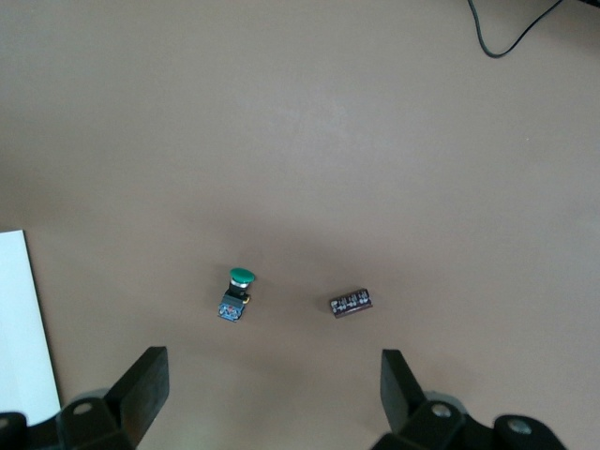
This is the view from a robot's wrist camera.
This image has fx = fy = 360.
distance from fingertips to the dark cylinder ... 41 cm.
